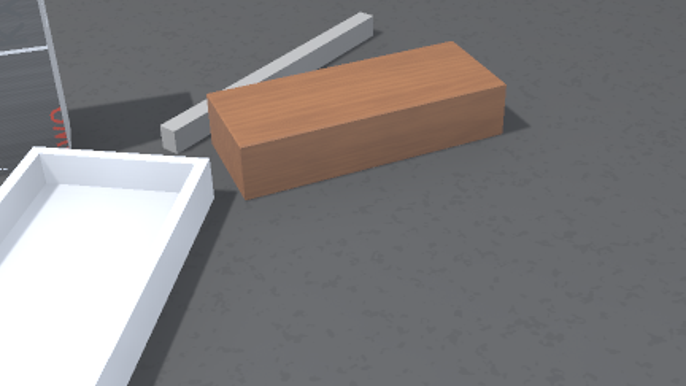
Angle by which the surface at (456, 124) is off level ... 90 deg
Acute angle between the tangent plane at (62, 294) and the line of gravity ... 90 deg
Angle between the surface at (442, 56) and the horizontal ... 0 deg
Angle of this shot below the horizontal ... 35 deg
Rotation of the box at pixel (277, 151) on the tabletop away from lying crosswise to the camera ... 23 deg
